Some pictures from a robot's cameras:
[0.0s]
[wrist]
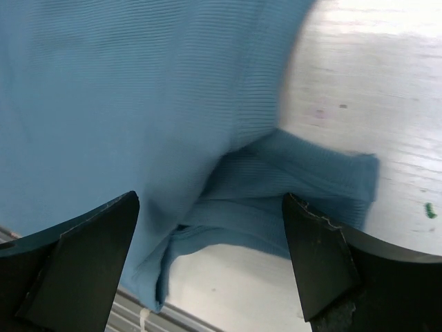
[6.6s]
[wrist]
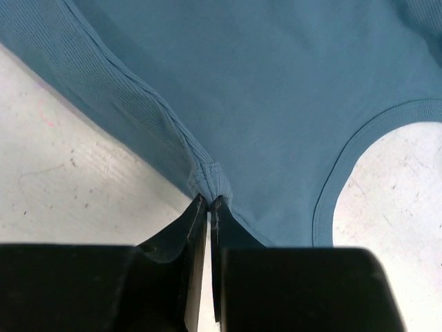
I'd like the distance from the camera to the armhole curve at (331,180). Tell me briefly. I'd estimate 235 mm.
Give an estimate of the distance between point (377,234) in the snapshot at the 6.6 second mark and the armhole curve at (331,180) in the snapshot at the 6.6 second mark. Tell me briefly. Around 84 mm.
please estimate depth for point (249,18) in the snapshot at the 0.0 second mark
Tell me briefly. That's 125 mm.
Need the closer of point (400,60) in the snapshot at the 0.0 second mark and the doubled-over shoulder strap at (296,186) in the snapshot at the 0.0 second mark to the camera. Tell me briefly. I'd say point (400,60) in the snapshot at the 0.0 second mark.
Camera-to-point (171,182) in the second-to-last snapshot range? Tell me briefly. It's 162 mm away.
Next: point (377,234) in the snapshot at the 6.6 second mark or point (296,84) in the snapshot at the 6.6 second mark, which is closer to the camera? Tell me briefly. Point (296,84) in the snapshot at the 6.6 second mark, it seems.
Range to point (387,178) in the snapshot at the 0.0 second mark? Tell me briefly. Approximately 130 mm.
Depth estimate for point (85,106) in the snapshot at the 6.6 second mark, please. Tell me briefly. The depth is 176 mm.
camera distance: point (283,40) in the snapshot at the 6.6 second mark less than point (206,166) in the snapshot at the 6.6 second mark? no
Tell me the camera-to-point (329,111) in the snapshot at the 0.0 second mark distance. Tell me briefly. It's 131 mm away.
